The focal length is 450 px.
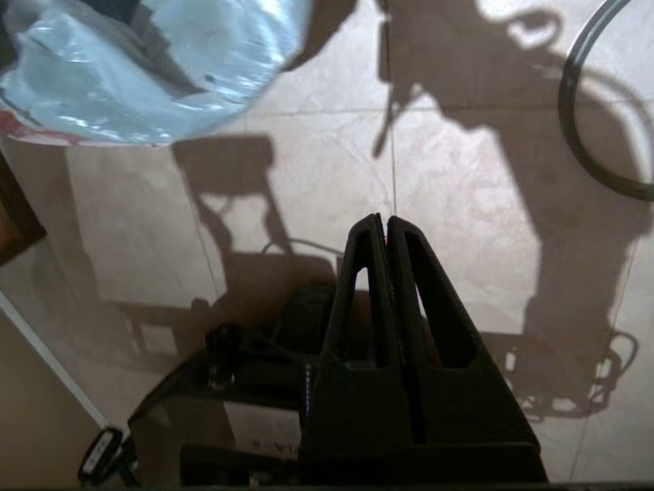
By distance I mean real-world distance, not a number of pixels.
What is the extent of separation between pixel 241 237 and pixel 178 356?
0.34m

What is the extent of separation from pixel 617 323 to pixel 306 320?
437 mm

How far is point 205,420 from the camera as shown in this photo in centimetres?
52.6

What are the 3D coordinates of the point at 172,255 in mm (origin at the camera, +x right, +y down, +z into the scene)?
(-253, 17, 747)

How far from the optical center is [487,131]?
51.8cm

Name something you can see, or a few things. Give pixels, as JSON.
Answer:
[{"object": "hoop", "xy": [604, 174]}]

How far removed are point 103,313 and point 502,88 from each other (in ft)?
2.61

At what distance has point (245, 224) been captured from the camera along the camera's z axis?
67.7cm

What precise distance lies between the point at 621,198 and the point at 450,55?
26.9cm

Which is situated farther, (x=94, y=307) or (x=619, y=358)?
(x=94, y=307)

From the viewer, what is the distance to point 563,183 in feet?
1.72

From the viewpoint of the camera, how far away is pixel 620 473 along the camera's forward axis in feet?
2.46

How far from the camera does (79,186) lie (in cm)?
71.8

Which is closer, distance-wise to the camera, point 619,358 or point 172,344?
point 619,358

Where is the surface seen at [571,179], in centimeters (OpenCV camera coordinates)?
(29.5, -8.0, 52.0)

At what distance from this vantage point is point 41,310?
924 mm

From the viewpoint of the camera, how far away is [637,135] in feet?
1.56
